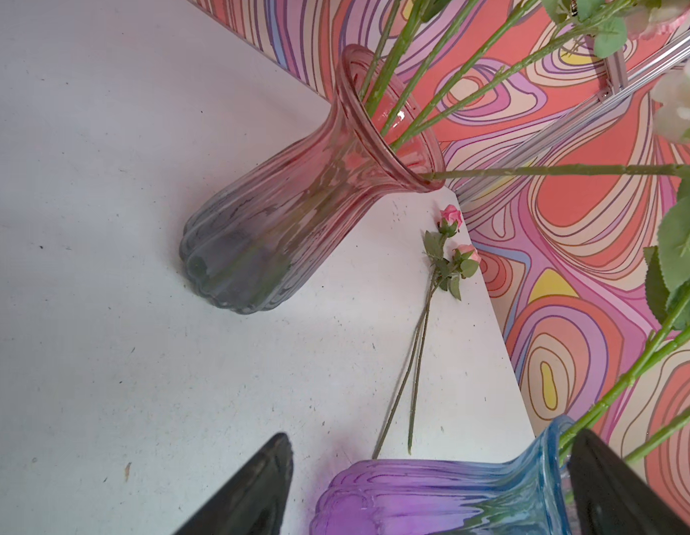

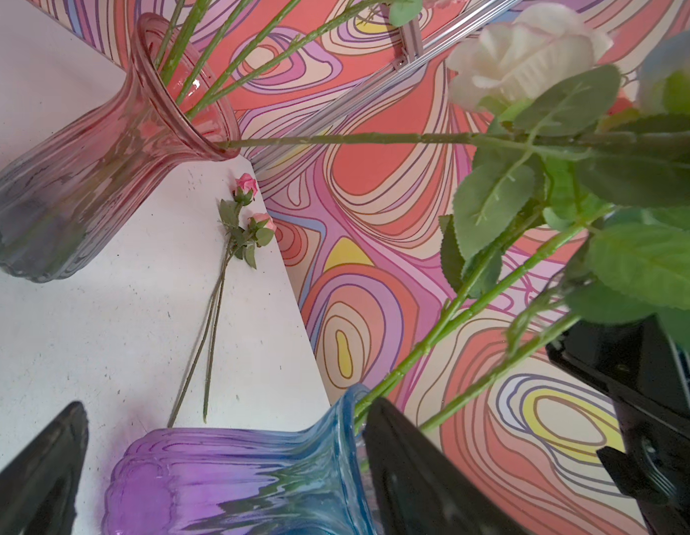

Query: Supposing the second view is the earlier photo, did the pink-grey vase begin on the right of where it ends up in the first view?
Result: No.
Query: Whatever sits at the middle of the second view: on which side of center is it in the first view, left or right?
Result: Right.
